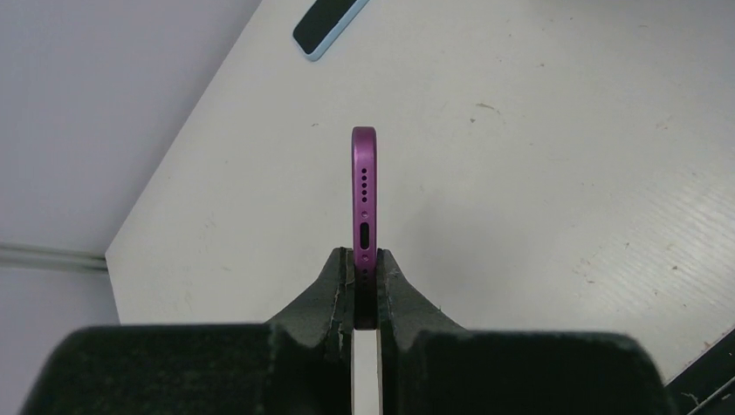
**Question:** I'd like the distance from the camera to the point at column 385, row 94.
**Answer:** 42.0 cm.

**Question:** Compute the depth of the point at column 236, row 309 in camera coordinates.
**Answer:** 48.0 cm.

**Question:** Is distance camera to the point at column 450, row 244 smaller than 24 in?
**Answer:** Yes.

